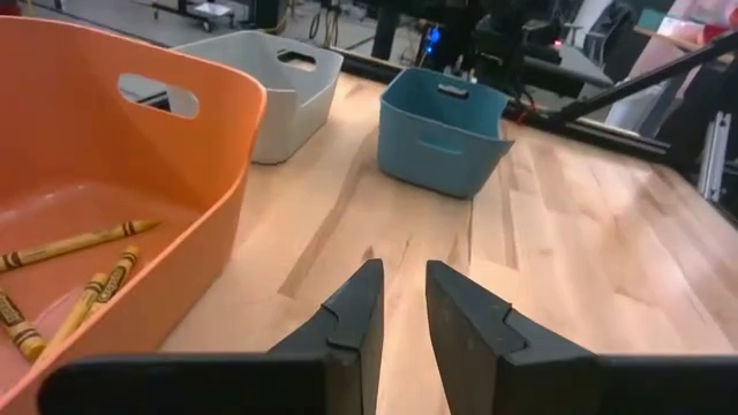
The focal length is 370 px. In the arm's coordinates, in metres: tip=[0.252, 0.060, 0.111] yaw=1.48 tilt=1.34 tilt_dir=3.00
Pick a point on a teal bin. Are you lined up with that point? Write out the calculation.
Teal bin: pixel (444, 148)
Going straight down, the gripper lands: below the image
Offset right in the image ≈ 0.075 m
Offset up in the image ≈ 0.261 m
Image right, in the arm's axes = (cos(yaw), sin(yaw)) = (cos(1.48), sin(1.48)) = (0.091, 0.996)
Image up, in the arm's axes = (-sin(yaw), cos(yaw)) = (-0.996, 0.091)
Move = offset right × image right + offset up × image up = 0.075 × (0.091, 0.996) + 0.261 × (-0.996, 0.091) = (-0.253, 0.098) m
Target = tip + move = (0.252, 0.060) + (-0.253, 0.098) = (-0.001, 0.158) m
Distance to move = √((-0.253)² + 0.098²) = 0.271 m
Lined up (within 0.02 m)? 0.271 ≥ 0.02, so no
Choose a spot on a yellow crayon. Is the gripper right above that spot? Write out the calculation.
Yellow crayon: pixel (19, 258)
Going straight down, the gripper lands: below the image
Offset right in the image ≈ -0.203 m
Offset up in the image ≈ 0.087 m
Image right, in the arm's axes = (cos(yaw), sin(yaw)) = (cos(1.48), sin(1.48)) = (0.091, 0.996)
Image up, in the arm's axes = (-sin(yaw), cos(yaw)) = (-0.996, 0.091)
Move = offset right × image right + offset up × image up = -0.203 × (0.091, 0.996) + 0.087 × (-0.996, 0.091) = (-0.105, -0.194) m
Target = tip + move = (0.252, 0.060) + (-0.105, -0.194) = (0.147, -0.134) m
Distance to move = √((-0.105)² + (-0.194)²) = 0.221 m
Lined up (within 0.02 m)? 0.221 ≥ 0.02, so no
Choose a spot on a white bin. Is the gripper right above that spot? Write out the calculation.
White bin: pixel (295, 117)
Going straight down, the gripper lands: below the image
Offset right in the image ≈ -0.074 m
Offset up in the image ≈ 0.274 m
Image right, in the arm's axes = (cos(yaw), sin(yaw)) = (cos(1.48), sin(1.48)) = (0.091, 0.996)
Image up, in the arm's axes = (-sin(yaw), cos(yaw)) = (-0.996, 0.091)
Move = offset right × image right + offset up × image up = -0.074 × (0.091, 0.996) + 0.274 × (-0.996, 0.091) = (-0.280, -0.049) m
Target = tip + move = (0.252, 0.060) + (-0.280, -0.049) = (-0.028, 0.011) m
Distance to move = √((-0.280)² + (-0.049)²) = 0.284 m
Lined up (within 0.02 m)? 0.284 ≥ 0.02, so no
